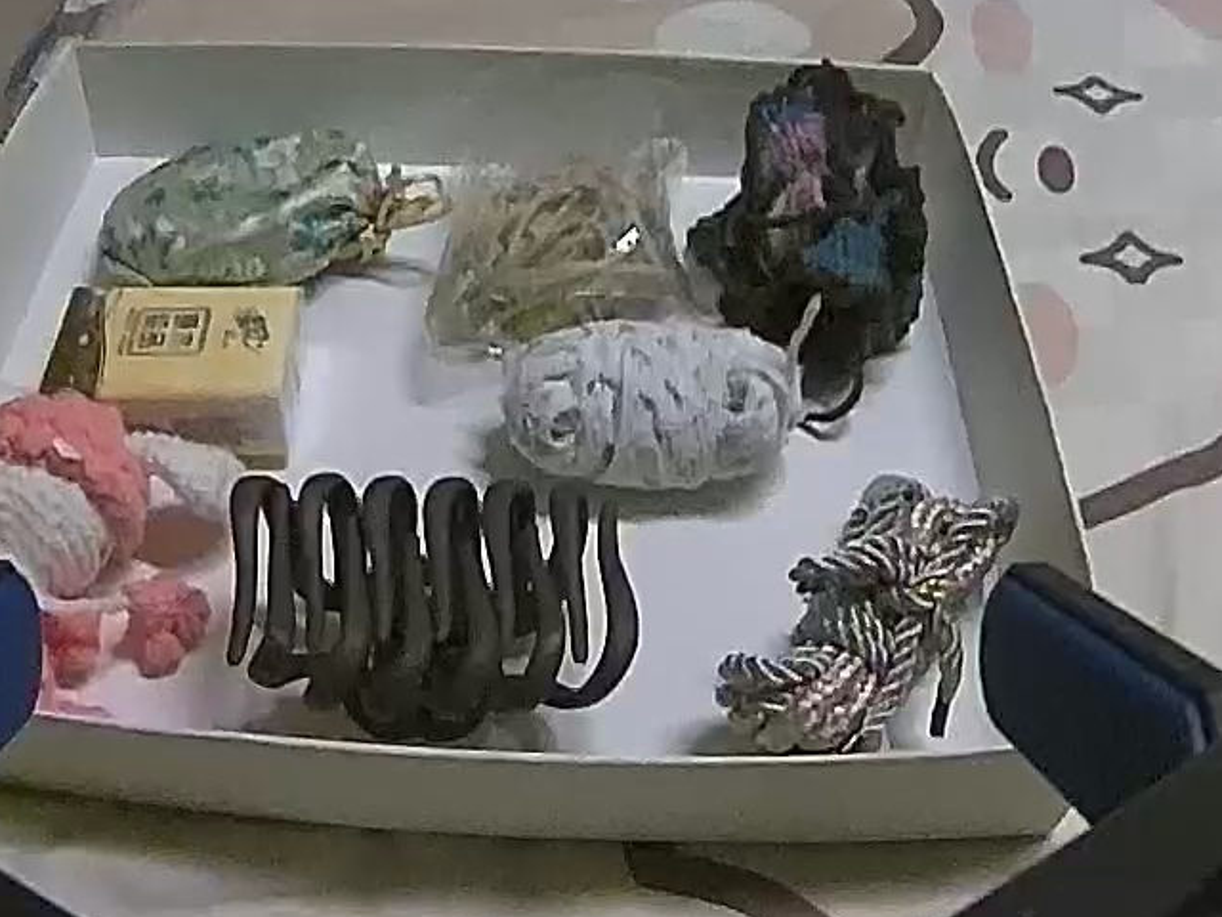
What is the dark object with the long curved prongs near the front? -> It is a claw-style hair clip.
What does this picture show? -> It shows a shallow white box of hair accessories, yarn and other small items between the fingers of a gripper.
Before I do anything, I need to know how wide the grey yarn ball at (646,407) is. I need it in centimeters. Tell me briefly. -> Just about 5.0cm.
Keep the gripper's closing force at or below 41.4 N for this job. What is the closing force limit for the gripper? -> 41.4 N
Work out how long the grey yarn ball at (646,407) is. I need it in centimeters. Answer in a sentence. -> It's 8.2cm long.
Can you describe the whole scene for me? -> A shallow white box holds an assortment of small items, including a dark hair claw, bundles of yarn and cord, a small yellowish box, a clear plastic bag and a green patterned pouch. It sits on a pale patterned surface. Dark blue gripper fingers reach in from the left and right edges.
